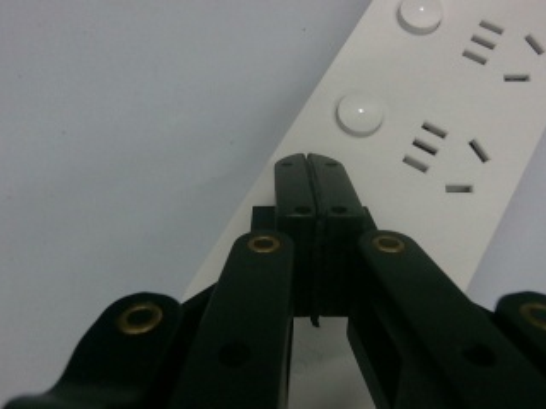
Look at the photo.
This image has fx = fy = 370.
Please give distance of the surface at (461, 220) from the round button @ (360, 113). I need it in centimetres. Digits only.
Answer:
4.4
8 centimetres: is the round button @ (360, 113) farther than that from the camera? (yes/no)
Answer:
Yes.
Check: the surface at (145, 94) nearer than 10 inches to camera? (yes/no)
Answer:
Yes.
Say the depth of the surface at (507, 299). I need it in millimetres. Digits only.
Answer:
61
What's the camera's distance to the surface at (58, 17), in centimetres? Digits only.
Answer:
17.3
